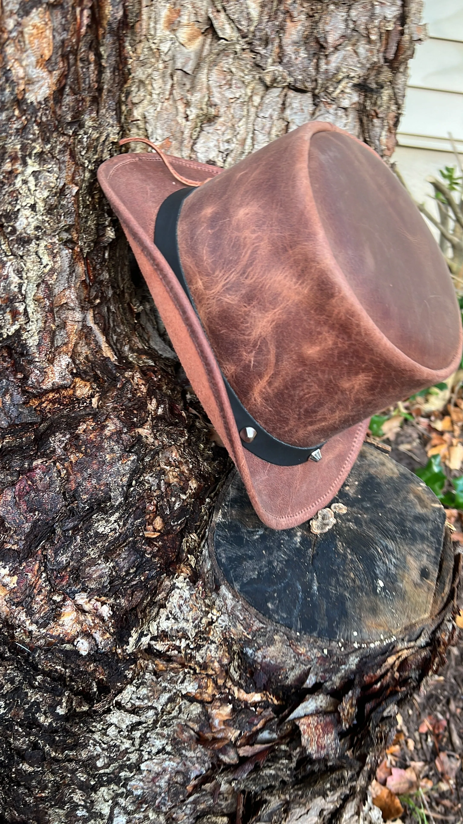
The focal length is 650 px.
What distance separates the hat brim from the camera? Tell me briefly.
Roughly 40.7 cm.
